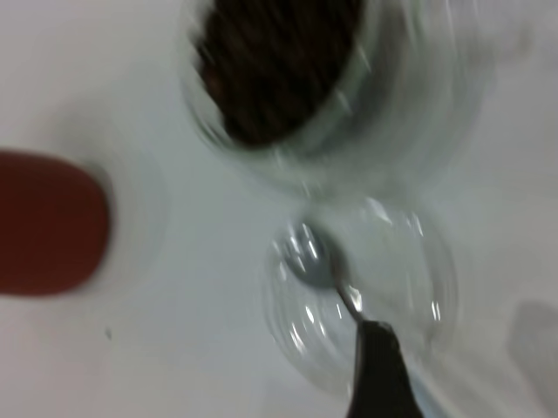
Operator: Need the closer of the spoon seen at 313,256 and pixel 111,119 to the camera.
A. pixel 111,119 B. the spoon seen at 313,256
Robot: B
